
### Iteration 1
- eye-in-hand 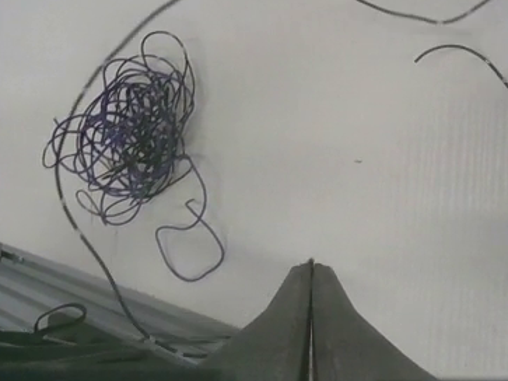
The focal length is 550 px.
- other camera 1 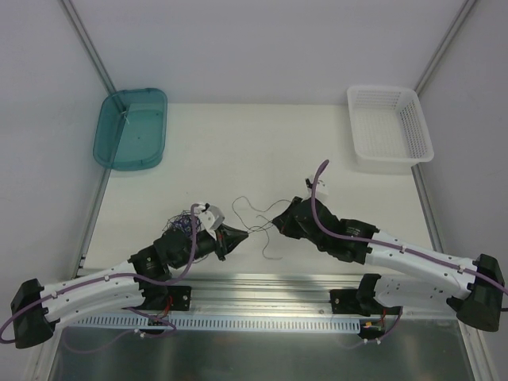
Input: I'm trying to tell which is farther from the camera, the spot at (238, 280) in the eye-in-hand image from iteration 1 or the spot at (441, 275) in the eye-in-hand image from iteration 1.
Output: The spot at (238, 280) in the eye-in-hand image from iteration 1

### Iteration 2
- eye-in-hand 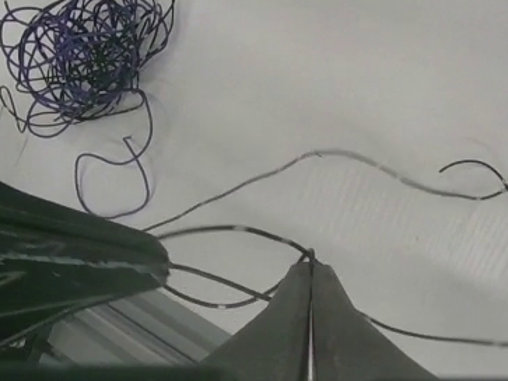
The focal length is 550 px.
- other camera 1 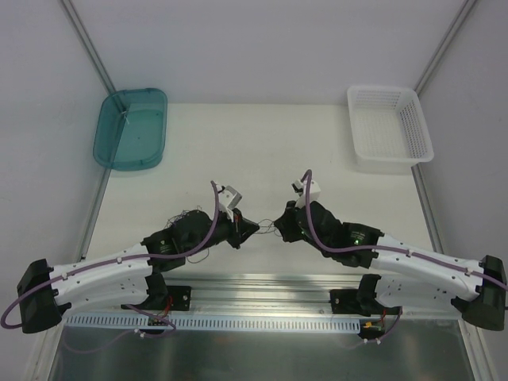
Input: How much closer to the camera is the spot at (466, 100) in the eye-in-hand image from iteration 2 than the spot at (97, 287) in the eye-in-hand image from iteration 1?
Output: 8.9 inches

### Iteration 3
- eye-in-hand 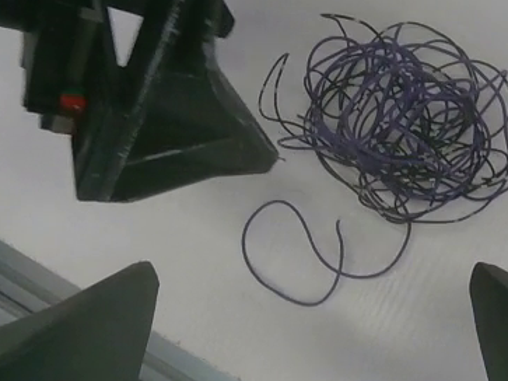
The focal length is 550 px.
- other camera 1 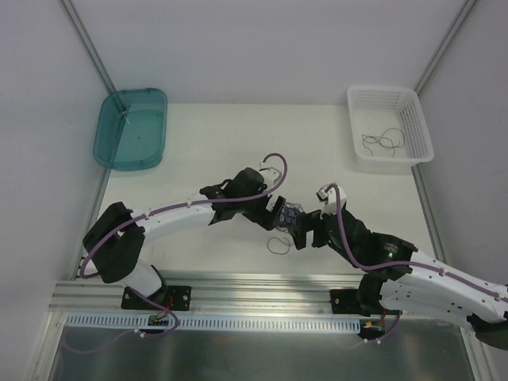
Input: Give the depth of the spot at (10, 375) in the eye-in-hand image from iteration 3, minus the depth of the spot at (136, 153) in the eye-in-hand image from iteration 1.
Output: -13.6 inches
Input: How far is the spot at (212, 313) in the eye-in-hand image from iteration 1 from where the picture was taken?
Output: 16.5 inches
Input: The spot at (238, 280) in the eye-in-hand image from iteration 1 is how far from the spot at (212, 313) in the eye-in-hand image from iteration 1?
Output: 1.6 inches
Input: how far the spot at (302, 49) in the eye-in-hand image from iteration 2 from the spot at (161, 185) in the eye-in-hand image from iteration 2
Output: 5.4 inches
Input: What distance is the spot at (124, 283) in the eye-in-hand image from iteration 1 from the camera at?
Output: 19.6 inches
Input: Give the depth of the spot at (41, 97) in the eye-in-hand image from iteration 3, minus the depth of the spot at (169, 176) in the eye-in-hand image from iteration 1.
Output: -9.8 inches
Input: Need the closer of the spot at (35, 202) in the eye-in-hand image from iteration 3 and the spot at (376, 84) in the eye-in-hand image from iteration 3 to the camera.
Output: The spot at (376, 84) in the eye-in-hand image from iteration 3
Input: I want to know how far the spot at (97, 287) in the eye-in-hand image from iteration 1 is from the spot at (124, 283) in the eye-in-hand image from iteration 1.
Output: 1.7 inches
